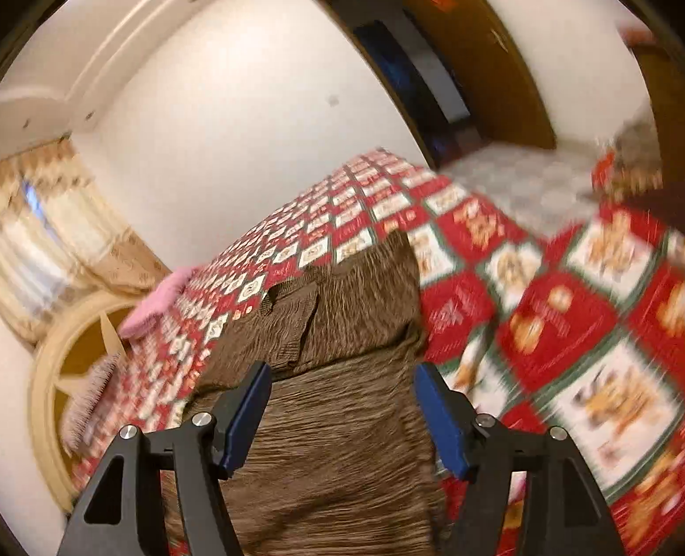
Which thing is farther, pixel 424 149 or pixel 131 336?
pixel 424 149

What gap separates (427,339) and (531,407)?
4.77 inches

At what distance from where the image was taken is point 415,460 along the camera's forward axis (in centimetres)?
15.4

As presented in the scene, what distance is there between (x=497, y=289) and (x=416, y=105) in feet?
13.083

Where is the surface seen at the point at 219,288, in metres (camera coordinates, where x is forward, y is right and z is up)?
(0.912, -0.448, -0.033)

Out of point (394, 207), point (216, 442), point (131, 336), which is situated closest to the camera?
point (216, 442)

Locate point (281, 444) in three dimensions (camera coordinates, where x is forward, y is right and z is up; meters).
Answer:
(0.230, -0.061, -0.166)

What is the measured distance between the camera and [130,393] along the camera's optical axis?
0.715 meters

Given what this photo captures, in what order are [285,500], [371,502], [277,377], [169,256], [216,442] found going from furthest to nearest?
[169,256] > [277,377] > [285,500] > [371,502] > [216,442]

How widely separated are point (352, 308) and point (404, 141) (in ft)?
7.379

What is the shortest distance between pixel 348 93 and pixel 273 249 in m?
1.845

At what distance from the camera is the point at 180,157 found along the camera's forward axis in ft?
6.363

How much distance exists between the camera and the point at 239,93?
1.794 m

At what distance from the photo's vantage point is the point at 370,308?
0.304 m

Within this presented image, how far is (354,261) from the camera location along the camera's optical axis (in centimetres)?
41.1

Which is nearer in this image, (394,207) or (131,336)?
(394,207)

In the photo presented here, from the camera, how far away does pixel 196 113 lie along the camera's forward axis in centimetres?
180.5

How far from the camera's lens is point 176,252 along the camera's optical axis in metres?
2.249

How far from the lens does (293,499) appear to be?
0.577ft

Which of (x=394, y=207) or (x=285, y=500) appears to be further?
(x=394, y=207)

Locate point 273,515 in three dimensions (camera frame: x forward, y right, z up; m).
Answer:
(0.166, -0.062, -0.211)

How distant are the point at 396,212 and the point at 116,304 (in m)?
1.987

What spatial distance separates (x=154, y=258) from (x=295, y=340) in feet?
7.707
